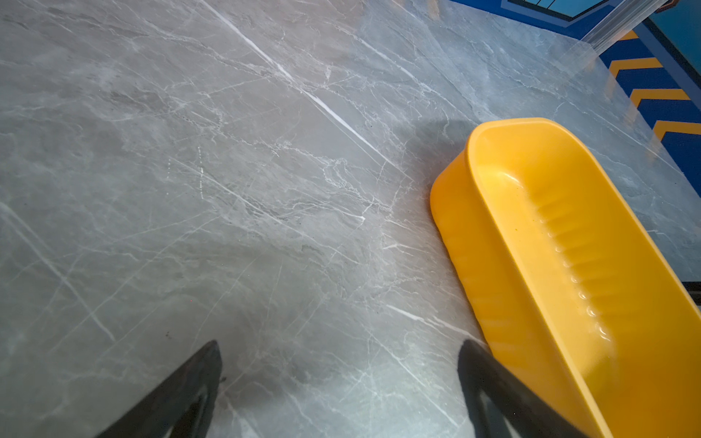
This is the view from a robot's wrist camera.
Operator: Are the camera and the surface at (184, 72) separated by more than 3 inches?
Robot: yes
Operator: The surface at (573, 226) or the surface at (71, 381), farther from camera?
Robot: the surface at (573, 226)
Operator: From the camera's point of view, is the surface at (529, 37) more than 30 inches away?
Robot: no
